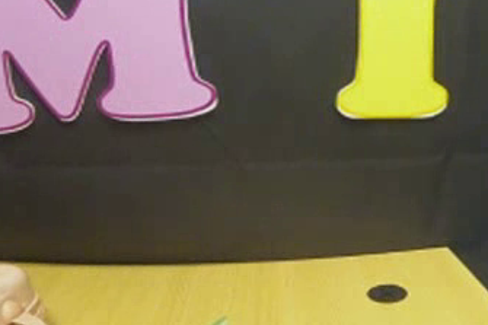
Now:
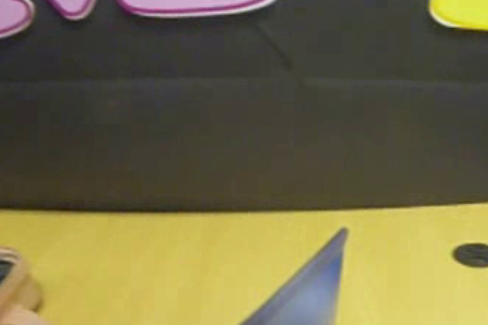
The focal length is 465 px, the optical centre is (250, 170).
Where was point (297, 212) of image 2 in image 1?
[246, 263]
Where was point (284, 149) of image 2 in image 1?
[230, 215]
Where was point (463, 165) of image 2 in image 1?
[378, 221]
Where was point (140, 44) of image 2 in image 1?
[117, 140]
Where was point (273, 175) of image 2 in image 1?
[223, 235]
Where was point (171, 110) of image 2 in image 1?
[141, 187]
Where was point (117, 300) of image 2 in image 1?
out of view
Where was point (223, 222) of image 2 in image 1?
[186, 272]
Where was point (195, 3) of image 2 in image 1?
[157, 110]
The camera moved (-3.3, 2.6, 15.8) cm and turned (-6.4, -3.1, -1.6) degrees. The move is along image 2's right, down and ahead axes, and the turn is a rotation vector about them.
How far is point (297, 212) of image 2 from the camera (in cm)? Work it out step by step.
In image 1: (246, 263)
Lens distortion: too large to triangulate
Depth ≈ 59.3 cm
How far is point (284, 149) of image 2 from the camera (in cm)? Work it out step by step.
In image 1: (230, 215)
Lens distortion: too large to triangulate
Depth ≈ 53.8 cm
